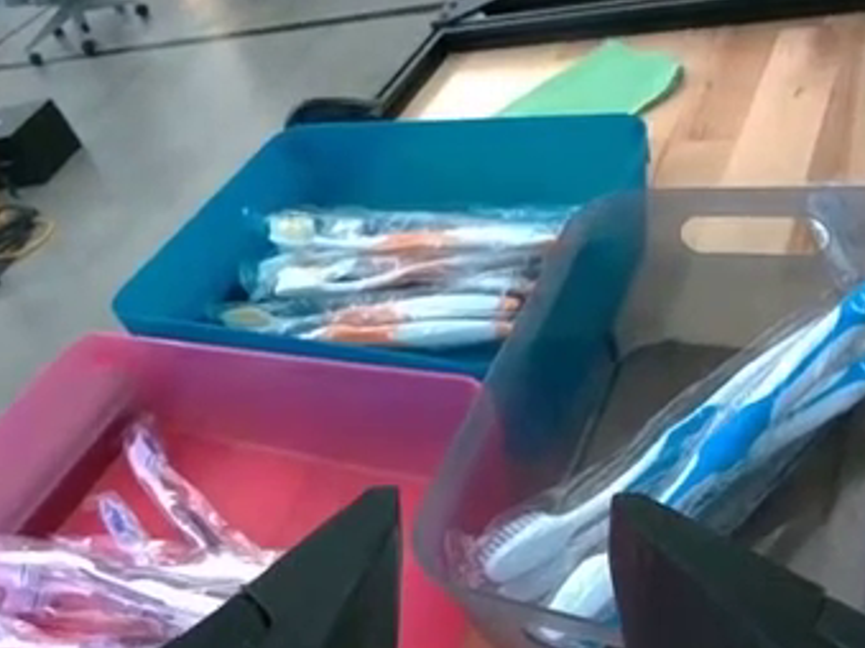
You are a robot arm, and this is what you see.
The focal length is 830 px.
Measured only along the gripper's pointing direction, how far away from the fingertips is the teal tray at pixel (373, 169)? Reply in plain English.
Around 442 millimeters forward.
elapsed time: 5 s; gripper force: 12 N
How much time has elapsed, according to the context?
5 seconds
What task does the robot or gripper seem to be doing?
Sorting wrapped toothbrushes into bins
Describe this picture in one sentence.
A dark two-fingered gripper is held over open plastic bins of wrapped toothbrushes, with a wooden surface and a grey floor behind them.
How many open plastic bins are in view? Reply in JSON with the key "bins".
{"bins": 3}
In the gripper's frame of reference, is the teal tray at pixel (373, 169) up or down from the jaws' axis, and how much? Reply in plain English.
Nudge it 2 millimeters up.
